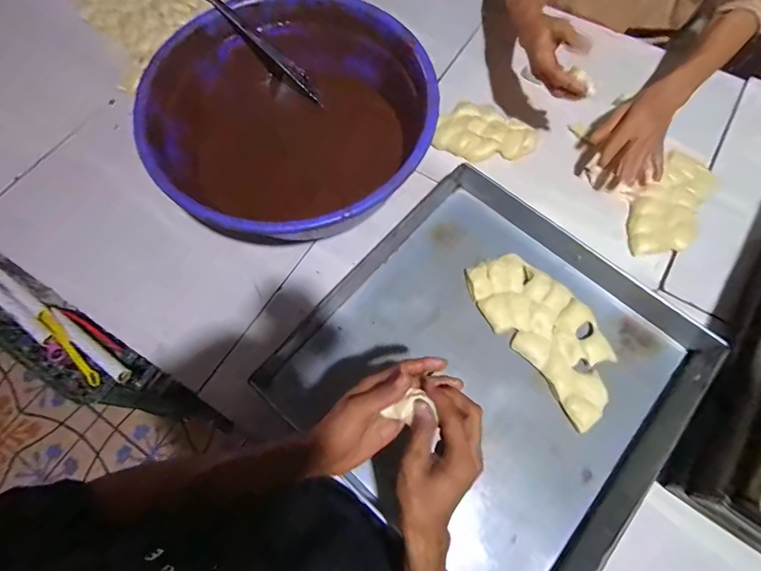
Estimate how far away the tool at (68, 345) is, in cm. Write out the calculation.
Edges: (41, 310), (99, 385)
Actual size parallel to the image plane ≈ 17.4 cm
Size in the image = √((99 - 41)² + (385 - 310)²) = 95 px
Focal length ≈ 390 px
Distance = focal length · actual size / size in the image = 390 · 17.4 / 95 = 71.4 cm
